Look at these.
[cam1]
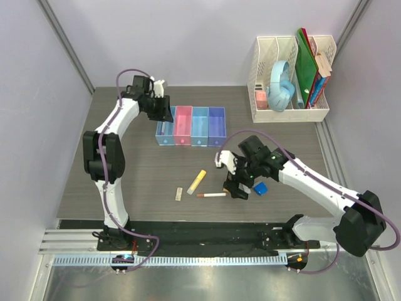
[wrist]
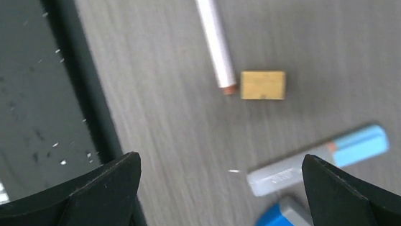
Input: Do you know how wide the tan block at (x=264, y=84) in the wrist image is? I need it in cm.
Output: approximately 2.2cm
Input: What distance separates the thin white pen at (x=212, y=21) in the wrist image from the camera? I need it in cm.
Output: approximately 21.4cm
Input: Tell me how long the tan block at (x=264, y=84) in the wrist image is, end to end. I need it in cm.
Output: approximately 3.4cm
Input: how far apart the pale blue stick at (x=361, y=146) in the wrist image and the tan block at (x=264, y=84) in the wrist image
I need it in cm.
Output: approximately 9.2cm
